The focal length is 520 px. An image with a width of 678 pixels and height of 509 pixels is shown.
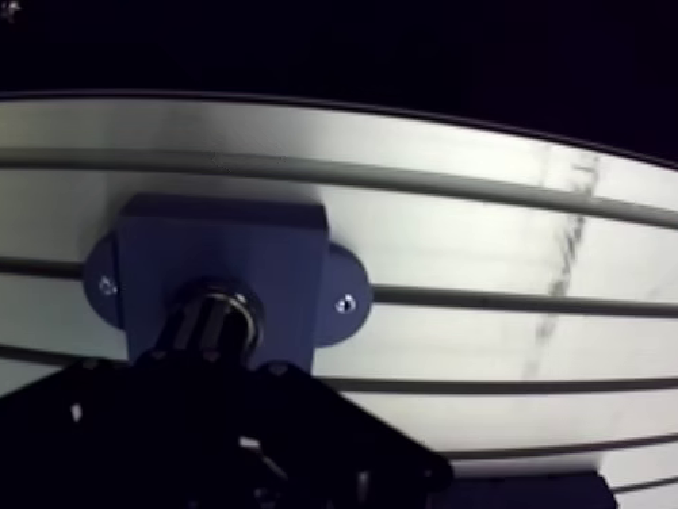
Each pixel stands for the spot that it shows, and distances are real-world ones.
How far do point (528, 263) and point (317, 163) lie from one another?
101mm

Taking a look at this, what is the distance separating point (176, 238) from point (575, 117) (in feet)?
0.547

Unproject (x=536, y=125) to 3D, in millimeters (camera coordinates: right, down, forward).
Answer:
(81, -53, 198)

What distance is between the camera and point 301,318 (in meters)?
0.190

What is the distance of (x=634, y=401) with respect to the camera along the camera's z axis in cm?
26.6

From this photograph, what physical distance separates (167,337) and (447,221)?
11.7 centimetres

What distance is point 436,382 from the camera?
0.248 metres

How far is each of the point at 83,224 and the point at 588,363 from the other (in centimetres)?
25.1

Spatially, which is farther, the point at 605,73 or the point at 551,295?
the point at 551,295

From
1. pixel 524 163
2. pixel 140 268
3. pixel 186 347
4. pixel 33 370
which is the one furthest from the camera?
pixel 33 370

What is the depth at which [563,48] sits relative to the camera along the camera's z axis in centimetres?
18.7

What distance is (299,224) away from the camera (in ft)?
0.591

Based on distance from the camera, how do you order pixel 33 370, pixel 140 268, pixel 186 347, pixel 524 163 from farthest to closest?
1. pixel 33 370
2. pixel 524 163
3. pixel 140 268
4. pixel 186 347

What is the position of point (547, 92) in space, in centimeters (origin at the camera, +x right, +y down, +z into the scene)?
(8.6, -6.6, 19.3)

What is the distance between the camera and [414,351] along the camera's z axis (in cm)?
23.3

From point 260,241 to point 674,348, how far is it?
0.789 feet

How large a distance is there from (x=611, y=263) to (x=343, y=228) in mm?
129

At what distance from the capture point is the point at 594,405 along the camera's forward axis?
0.262 meters

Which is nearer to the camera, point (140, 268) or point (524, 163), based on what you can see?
point (140, 268)

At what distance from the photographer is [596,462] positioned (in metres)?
0.288

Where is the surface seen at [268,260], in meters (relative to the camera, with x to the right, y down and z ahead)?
(-0.024, 0.002, 0.180)

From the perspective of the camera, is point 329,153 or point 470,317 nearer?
point 329,153

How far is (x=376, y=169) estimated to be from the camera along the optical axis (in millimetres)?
199
